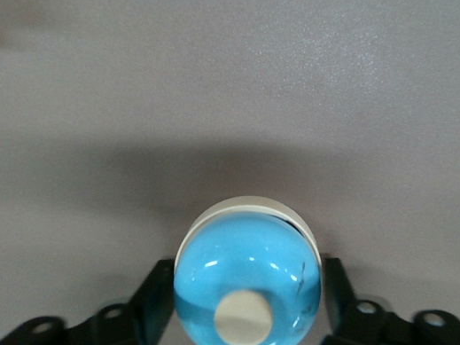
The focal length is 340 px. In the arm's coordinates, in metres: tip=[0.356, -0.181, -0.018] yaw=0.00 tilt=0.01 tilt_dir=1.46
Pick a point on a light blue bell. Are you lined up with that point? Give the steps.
Light blue bell: at (249, 279)
Going straight down, the gripper lands at: (248, 272)
Offset right in the picture ≈ 0.003 m
Offset up in the picture ≈ 0.020 m (measured in the arm's xy plane; from this camera angle, the point appears below the landing spot)
Picture right, in the arm's axes = (cos(yaw), sin(yaw)) = (cos(0.00), sin(0.00)) = (1.000, 0.000)
Picture up, in the arm's axes = (-sin(yaw), cos(yaw)) = (0.000, 1.000)
Move = offset right × picture right + offset up × picture up = 0.003 × (1.000, 0.000) + 0.020 × (0.000, 1.000) = (0.003, 0.020) m
New position = tip + move = (0.356, -0.181) + (0.003, 0.020) = (0.359, -0.161) m
Distance to move = √(0.003² + 0.020²) = 0.02022 m
Lined up (within 0.02 m)? 0.02022 ≥ 0.02, so no
